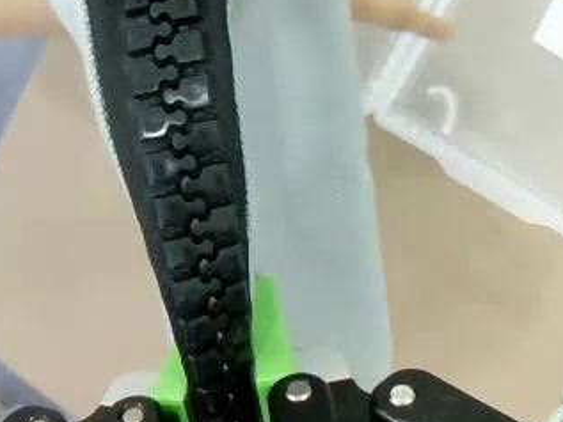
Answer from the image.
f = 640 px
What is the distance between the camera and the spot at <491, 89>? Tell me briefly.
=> The estimated depth of the spot at <491, 89> from the camera is 516 mm.
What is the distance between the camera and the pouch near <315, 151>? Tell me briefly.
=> The estimated depth of the pouch near <315, 151> from the camera is 169 mm.
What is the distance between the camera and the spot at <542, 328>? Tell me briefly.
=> The estimated depth of the spot at <542, 328> from the camera is 551 mm.
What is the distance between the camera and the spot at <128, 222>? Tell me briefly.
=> The estimated depth of the spot at <128, 222> from the camera is 591 mm.
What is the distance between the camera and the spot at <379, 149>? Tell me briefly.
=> The estimated depth of the spot at <379, 149> from the camera is 543 mm.
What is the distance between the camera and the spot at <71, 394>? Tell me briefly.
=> The estimated depth of the spot at <71, 394> from the camera is 642 mm.
